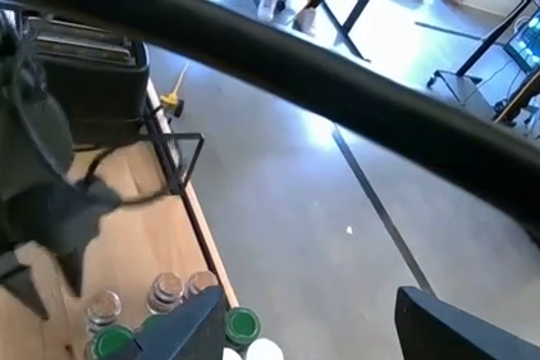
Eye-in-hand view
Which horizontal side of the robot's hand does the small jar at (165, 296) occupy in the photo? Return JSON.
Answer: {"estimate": "left"}
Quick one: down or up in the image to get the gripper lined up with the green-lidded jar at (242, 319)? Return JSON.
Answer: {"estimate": "down"}
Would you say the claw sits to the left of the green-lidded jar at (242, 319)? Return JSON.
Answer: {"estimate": false}
